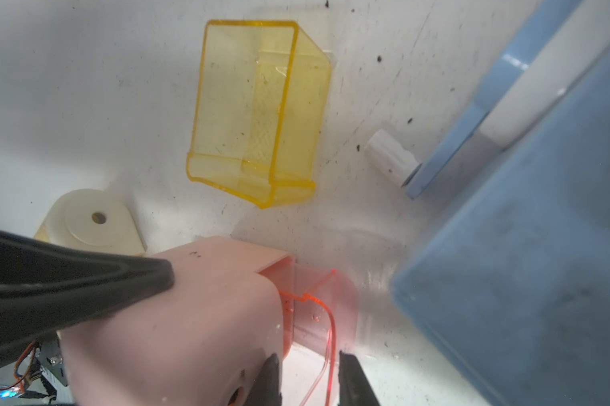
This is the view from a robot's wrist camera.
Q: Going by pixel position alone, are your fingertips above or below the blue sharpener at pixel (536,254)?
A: below
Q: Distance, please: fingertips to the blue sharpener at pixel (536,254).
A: about 7.5 centimetres
